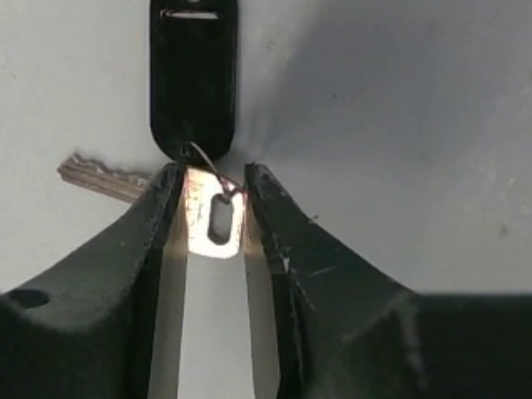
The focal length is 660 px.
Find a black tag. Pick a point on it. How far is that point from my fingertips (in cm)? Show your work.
Where the fingertips would meet: at (214, 178), depth ≈ 14.9 cm
Black tag: at (191, 4), depth ≈ 15.6 cm
Ahead = object depth - fingertip depth = 15.6 - 14.9 = 0.7 cm
Right of the fingertips ≈ -0.6 cm
Down from the fingertips ≈ -4.1 cm
Distance = sqrt(ahead^2 + right^2 + down^2) = sqrt(0.7^2 + (-0.6)^2 + (-4.1)^2) = 4.2 cm
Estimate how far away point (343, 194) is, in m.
0.15
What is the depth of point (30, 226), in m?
0.19
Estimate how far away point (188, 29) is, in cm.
15.7
